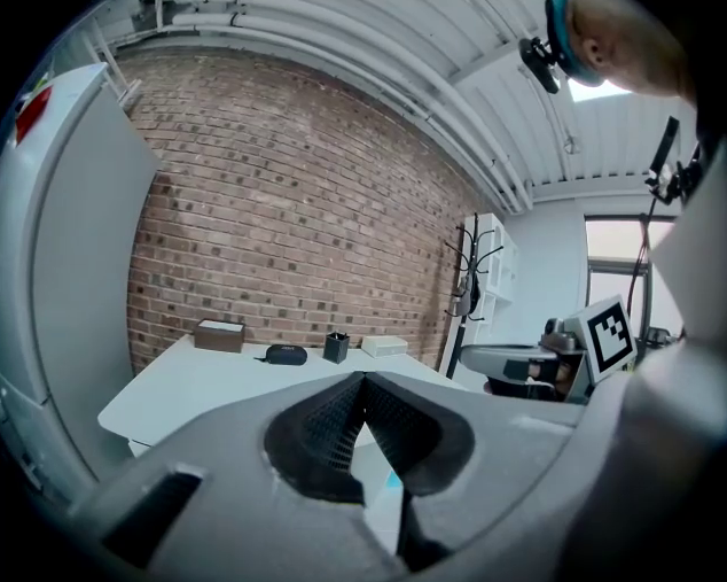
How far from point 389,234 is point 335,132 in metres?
0.722

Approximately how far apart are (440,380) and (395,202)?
3.554ft

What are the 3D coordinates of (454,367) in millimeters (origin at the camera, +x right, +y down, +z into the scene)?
(623, 529, 1055)

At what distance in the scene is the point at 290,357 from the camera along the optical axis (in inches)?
25.06

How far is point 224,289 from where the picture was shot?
2.177ft

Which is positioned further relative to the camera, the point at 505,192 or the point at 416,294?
the point at 505,192

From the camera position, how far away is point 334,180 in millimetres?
854

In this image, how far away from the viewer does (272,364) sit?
24.26 inches

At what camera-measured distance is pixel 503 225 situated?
2.069 metres

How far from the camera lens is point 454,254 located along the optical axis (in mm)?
1455

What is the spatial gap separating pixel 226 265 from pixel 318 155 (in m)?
0.742

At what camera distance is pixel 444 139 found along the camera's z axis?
1.188 m

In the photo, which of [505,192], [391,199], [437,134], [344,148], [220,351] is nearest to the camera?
[220,351]

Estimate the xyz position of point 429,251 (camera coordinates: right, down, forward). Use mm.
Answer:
(511, -302, 1278)

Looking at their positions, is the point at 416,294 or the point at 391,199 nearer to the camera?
the point at 391,199

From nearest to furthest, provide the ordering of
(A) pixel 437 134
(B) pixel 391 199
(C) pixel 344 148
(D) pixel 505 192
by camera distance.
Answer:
(C) pixel 344 148 < (B) pixel 391 199 < (A) pixel 437 134 < (D) pixel 505 192

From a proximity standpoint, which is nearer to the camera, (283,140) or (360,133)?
(283,140)

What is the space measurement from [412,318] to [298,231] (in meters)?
0.961

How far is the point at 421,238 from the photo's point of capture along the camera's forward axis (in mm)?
1217

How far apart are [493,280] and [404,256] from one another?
2.840 feet

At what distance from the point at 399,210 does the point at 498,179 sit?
1.421 meters

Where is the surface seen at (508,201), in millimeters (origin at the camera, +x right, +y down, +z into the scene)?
(1902, -1165, 1721)

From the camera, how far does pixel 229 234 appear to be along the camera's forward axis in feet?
2.125
